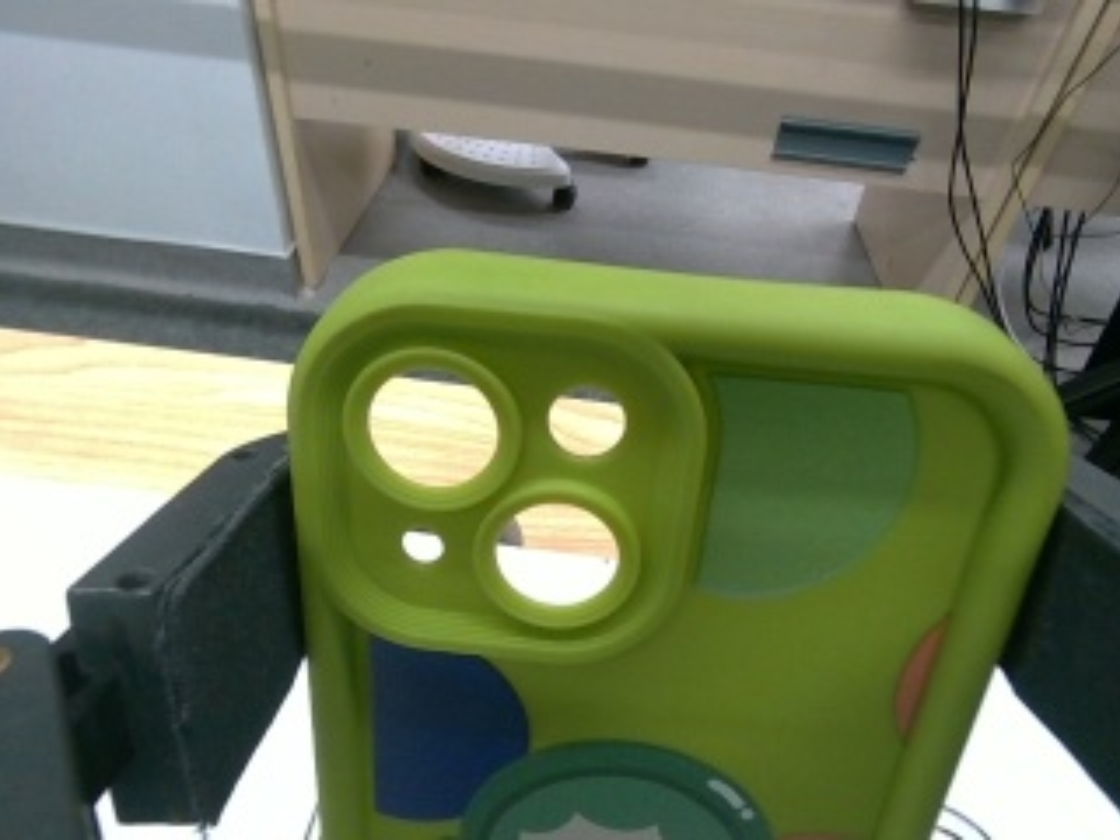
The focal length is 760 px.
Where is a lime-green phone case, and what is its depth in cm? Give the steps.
Pixel: (733, 694)
Edges: (302, 546), (1037, 546)
Span in pixels = 1037 − 302 = 735 px
Actual span ≈ 7.7 cm
Depth = focal length × actual span ÷ span in pixels = 760 × 7.7 ÷ 735 = 8.0 cm
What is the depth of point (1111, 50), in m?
1.05
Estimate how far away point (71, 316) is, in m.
1.35
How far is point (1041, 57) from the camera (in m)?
1.06
